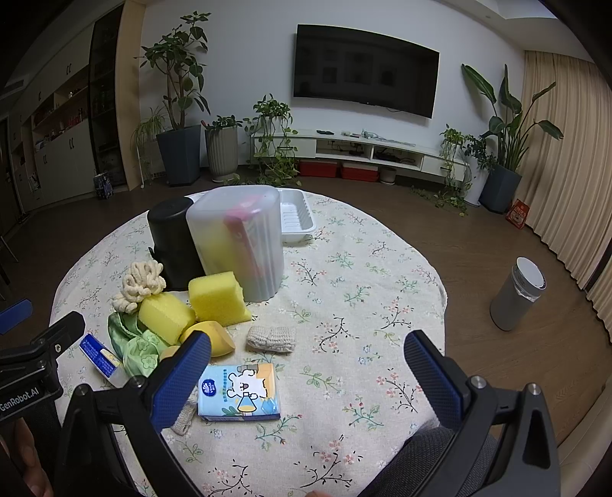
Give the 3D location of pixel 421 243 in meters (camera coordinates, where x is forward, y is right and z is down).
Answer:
(1.299, 0.695, -0.136)

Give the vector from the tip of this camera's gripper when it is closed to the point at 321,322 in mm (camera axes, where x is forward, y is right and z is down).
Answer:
(147, 17, 32)

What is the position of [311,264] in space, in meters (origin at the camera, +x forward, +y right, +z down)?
(0.362, 0.007, -0.002)

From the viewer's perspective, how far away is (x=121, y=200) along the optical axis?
5.484 feet

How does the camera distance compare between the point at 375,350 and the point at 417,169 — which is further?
the point at 417,169

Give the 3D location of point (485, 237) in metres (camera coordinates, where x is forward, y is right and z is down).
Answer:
(1.457, 1.422, -0.224)

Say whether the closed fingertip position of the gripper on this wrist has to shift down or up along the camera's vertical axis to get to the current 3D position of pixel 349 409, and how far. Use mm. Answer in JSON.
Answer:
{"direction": "down", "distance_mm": 102}

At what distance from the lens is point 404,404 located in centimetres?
19.4

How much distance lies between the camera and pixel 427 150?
179.6 cm

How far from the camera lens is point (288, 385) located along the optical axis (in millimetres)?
211

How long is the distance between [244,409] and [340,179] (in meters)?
2.07

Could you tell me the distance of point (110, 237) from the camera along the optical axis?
1.292 ft

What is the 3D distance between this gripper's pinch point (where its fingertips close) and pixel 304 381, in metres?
0.12

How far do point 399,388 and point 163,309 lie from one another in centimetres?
25.7

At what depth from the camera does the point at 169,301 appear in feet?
0.70

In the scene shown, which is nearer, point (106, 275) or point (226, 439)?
point (226, 439)

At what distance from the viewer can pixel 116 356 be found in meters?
0.20

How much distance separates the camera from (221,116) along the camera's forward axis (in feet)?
5.63

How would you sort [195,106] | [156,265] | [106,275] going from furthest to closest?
[195,106]
[106,275]
[156,265]

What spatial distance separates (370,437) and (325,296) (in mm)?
187

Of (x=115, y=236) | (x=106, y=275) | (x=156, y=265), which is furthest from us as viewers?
(x=115, y=236)

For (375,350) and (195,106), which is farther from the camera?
(195,106)

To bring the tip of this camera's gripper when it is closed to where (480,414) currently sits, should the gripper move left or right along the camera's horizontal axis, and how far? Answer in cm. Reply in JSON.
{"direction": "right", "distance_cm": 5.3}

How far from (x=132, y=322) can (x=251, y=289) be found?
14.9 cm

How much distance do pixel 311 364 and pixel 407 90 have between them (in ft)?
7.66

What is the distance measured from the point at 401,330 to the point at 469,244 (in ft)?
4.89

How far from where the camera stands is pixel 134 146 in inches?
66.47
